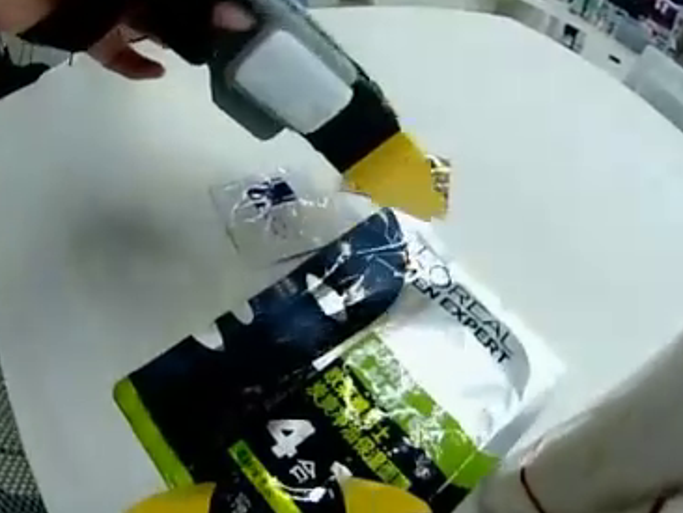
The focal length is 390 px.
Tell me how far it is between point 55,398 and point 55,211.
A. 11.9 cm
B. 17.9 cm

A. 11.9 cm

camera to point 55,398 longer than camera to point 55,211?
A. Yes
B. No

B. No

what depth is point 607,204 at
A. 40.6 cm
B. 17.9 cm
C. 27.0 cm
D. 11.9 cm

C. 27.0 cm

Guess how far point 452,439 is from the lens.
A. 6.1 cm
B. 54.1 cm
C. 26.1 cm
D. 12.6 cm

D. 12.6 cm

farther from camera: point 575,97 or point 58,355?
A. point 575,97
B. point 58,355

A. point 575,97

